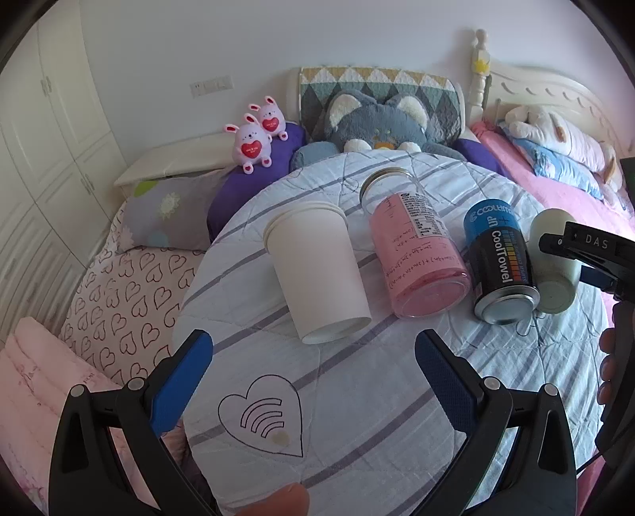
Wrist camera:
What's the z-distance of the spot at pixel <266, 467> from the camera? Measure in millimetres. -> Around 122 mm.
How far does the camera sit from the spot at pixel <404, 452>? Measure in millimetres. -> Around 121 mm.
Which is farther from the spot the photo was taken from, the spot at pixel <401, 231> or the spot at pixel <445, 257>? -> The spot at pixel <401, 231>.
